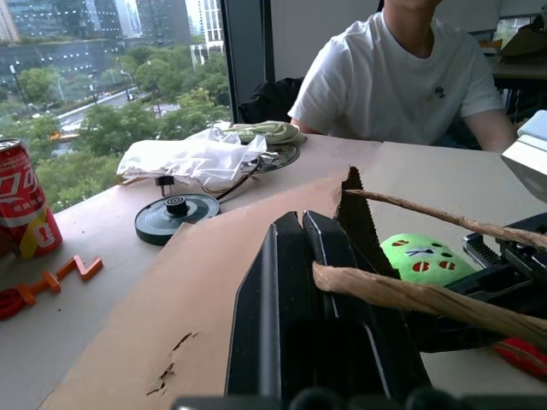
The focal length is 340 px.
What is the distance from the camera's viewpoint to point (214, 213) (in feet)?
1.432

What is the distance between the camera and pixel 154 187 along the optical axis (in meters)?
0.535

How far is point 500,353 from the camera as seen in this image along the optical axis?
24.6 centimetres

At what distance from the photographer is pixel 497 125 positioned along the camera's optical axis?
0.787 m

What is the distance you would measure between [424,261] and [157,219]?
316 mm

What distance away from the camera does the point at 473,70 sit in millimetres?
800

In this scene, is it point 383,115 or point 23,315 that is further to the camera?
point 383,115

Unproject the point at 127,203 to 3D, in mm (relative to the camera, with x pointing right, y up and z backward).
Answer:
(-216, 9, -501)

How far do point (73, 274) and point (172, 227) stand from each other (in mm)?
119

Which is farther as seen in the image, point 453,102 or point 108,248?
point 453,102

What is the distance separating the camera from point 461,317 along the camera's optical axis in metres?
0.061

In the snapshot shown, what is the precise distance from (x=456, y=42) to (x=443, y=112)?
16.4 cm

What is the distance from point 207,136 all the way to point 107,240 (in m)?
0.288

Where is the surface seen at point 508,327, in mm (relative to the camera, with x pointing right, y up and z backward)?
(44, -22, -62)

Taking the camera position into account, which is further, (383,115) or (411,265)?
(383,115)

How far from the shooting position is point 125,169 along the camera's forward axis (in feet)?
1.833

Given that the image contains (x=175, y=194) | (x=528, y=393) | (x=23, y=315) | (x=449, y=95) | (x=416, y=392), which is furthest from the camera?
(x=449, y=95)

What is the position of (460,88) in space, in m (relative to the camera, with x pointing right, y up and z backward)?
(0.456, 0.297, -0.808)

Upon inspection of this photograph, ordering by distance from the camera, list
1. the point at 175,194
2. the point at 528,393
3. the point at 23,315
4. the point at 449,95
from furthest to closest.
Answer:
the point at 449,95 → the point at 175,194 → the point at 23,315 → the point at 528,393

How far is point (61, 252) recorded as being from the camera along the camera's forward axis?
16.02 inches

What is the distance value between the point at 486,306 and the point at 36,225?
1.455ft

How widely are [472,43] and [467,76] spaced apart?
3.29 inches

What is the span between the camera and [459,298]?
6.0cm
